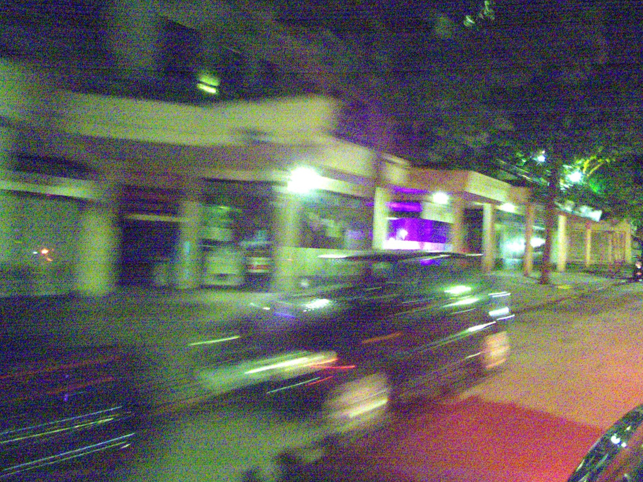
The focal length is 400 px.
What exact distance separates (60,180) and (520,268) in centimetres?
1838

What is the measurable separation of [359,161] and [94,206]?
5.50m

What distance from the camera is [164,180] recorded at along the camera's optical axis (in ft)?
31.9

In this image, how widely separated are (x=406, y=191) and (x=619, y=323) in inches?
260

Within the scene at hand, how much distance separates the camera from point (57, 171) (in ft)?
21.9

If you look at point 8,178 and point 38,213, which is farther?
point 38,213

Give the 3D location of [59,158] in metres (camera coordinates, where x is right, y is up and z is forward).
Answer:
(-4.49, 1.37, 6.54)

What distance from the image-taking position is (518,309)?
9.25 meters

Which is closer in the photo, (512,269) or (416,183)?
(416,183)

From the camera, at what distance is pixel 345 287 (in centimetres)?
518

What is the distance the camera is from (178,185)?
9796 mm

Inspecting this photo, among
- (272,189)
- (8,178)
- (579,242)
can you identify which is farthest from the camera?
(579,242)

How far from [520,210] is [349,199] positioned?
1207 cm

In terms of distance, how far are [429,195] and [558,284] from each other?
4831 mm

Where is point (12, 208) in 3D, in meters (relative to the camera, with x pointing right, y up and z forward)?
(-5.06, 0.51, 6.21)

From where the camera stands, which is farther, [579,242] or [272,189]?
[579,242]

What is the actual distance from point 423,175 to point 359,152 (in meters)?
4.09

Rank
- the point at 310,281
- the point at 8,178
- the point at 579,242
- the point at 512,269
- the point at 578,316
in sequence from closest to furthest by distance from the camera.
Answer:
the point at 310,281, the point at 8,178, the point at 578,316, the point at 512,269, the point at 579,242

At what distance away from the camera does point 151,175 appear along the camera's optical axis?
9.64m

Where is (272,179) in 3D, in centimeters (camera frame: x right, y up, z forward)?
(-122, 146, 988)

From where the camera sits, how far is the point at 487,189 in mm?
12836

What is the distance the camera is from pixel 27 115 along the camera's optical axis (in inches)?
191

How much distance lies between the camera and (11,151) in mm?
6077
